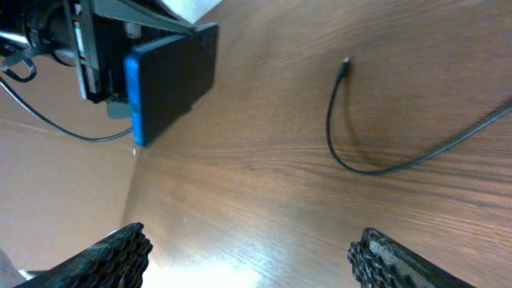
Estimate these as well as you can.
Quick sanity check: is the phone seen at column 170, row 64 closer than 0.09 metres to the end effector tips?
no

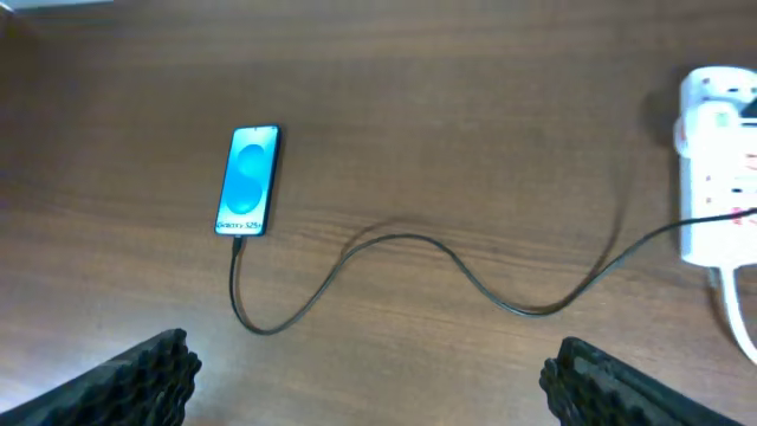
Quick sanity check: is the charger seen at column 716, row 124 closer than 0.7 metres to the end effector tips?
yes

